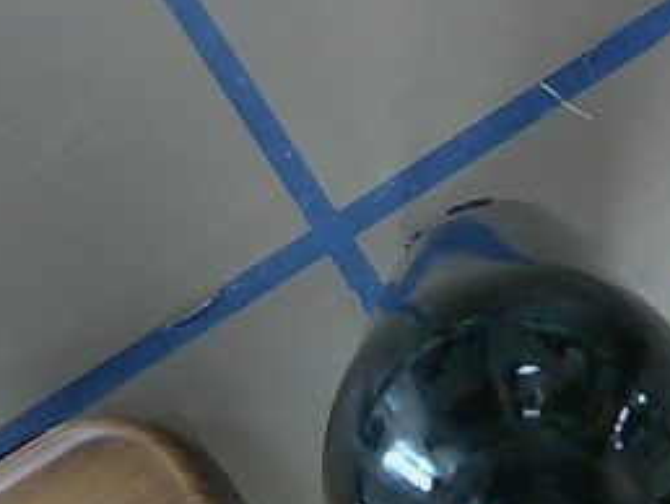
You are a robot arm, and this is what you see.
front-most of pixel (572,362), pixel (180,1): Pixel (572,362).
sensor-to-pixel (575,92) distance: 14.6 inches.
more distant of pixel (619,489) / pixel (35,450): Pixel (35,450).
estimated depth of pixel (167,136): 15.8 inches.
